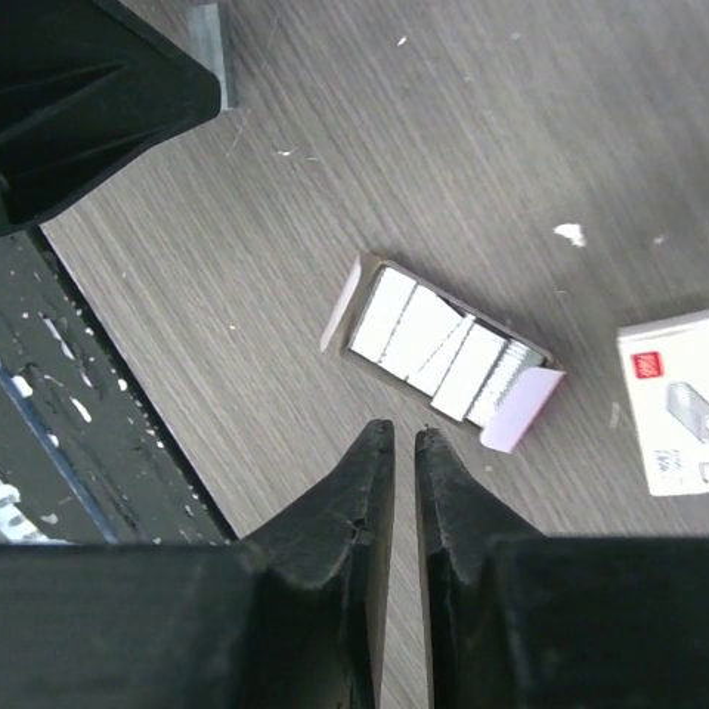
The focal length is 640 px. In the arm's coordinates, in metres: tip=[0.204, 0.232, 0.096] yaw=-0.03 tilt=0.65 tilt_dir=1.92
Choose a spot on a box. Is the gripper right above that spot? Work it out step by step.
Box: at (672, 350)
Where the gripper would land: (464, 357)
Offset right in the image ≈ 0.066 m
Offset up in the image ≈ 0.008 m
Image right, in the arm's axes = (cos(yaw), sin(yaw)) = (cos(-0.03), sin(-0.03)) = (1.000, -0.030)
Image up, in the arm's axes = (-sin(yaw), cos(yaw)) = (0.030, 1.000)
Move = offset right × image right + offset up × image up = 0.066 × (1.000, -0.030) + 0.008 × (0.030, 1.000) = (0.066, 0.006) m
Goal = tip + move = (0.204, 0.232) + (0.066, 0.006) = (0.270, 0.238) m
Length of the move = √(0.066² + 0.006²) = 0.066 m
Lined up (within 0.02 m)? 0.066 ≥ 0.02, so no
